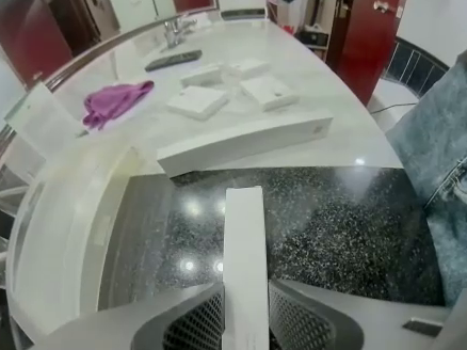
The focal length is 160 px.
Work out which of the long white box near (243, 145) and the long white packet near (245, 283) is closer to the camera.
The long white packet.
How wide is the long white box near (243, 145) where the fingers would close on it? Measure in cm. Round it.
3cm.
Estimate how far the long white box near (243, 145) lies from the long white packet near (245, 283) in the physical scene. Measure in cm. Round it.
12cm.
